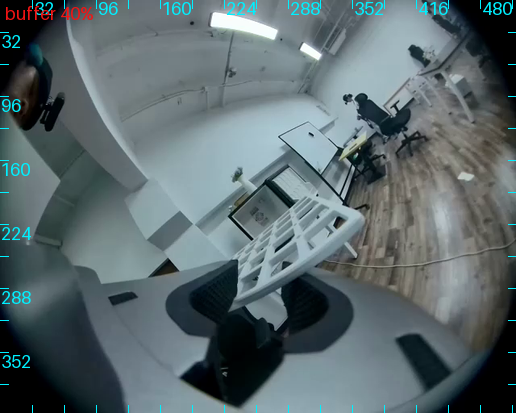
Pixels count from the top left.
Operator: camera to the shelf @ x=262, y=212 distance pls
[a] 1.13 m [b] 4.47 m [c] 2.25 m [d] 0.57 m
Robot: [a]
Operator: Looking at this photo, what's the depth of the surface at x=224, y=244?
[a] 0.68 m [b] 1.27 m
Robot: [b]
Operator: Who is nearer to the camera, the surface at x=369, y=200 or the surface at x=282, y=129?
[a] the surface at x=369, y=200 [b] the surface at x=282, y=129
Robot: [a]
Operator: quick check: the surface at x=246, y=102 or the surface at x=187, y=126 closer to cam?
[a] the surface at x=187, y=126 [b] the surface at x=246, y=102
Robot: [a]
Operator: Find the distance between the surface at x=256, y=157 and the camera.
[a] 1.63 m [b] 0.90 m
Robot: [a]
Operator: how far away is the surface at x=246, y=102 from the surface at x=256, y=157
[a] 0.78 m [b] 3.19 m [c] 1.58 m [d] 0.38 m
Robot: [c]
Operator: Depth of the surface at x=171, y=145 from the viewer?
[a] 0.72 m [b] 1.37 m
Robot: [b]
